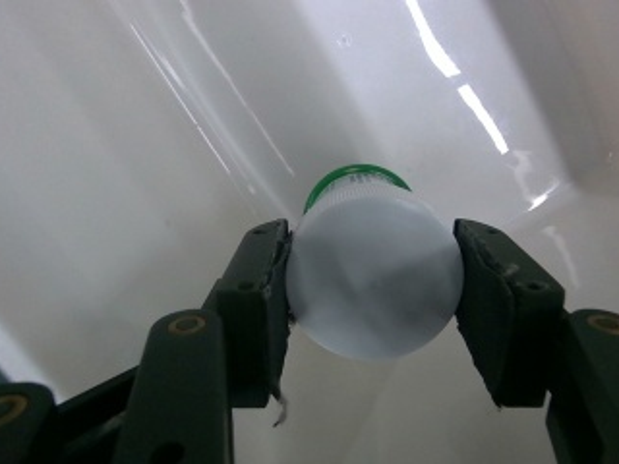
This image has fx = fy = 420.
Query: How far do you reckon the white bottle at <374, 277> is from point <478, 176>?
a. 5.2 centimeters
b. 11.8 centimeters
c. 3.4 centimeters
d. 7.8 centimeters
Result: b. 11.8 centimeters
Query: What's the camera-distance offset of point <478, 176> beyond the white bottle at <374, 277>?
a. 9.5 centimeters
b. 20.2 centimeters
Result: a. 9.5 centimeters
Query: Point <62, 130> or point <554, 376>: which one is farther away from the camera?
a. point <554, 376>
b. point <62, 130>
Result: b. point <62, 130>
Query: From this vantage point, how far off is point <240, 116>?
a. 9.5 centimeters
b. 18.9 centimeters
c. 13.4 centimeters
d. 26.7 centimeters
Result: b. 18.9 centimeters
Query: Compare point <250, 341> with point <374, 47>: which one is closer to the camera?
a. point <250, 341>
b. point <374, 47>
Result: a. point <250, 341>
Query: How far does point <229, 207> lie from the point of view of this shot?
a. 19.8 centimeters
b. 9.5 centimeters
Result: a. 19.8 centimeters
